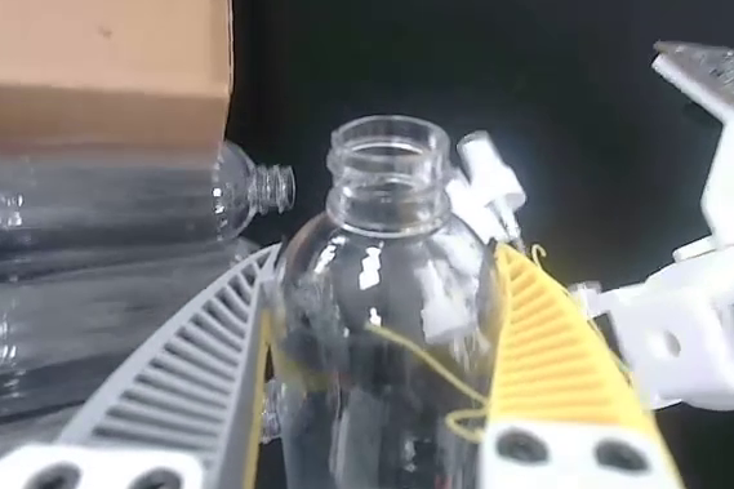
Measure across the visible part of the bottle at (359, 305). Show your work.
Physical size ≈ 4.2 cm
Endpoints: (271, 305), (493, 305)
Apparent size = 493 - 271 = 222 px
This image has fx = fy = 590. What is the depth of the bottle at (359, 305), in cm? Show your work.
Depth = focal length × physical size / apparent size = 590 × 4.2 / 222 = 11.2 cm
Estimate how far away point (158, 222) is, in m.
0.225
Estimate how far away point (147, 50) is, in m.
0.287
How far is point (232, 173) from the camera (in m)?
0.241
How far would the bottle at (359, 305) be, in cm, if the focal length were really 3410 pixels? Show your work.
Depth = focal length × physical size / apparent size = 3410 × 4.2 / 222 = 64.5 cm
